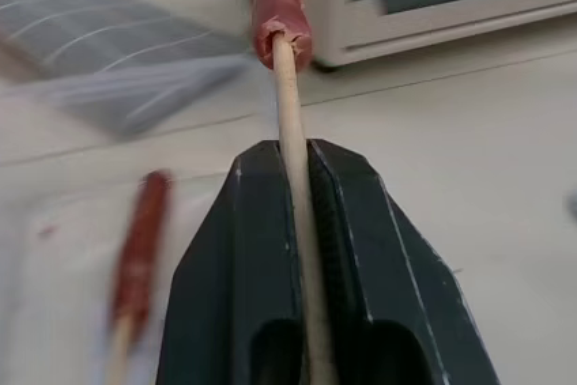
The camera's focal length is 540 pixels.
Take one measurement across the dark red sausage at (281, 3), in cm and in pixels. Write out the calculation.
Physical span ≈ 1.4 cm
Endpoints: (252, 3), (302, 3)
Span in pixels = 302 − 252 = 50 px
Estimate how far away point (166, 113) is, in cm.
31.4
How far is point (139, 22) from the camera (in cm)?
37.7
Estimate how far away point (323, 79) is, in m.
0.35
